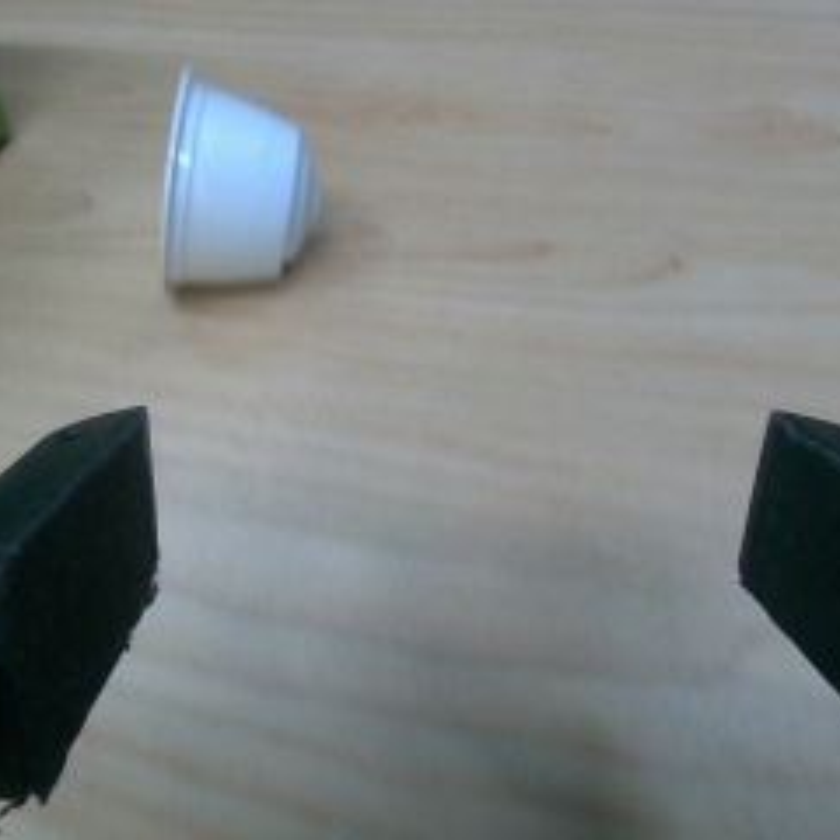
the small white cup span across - 1.4 inches
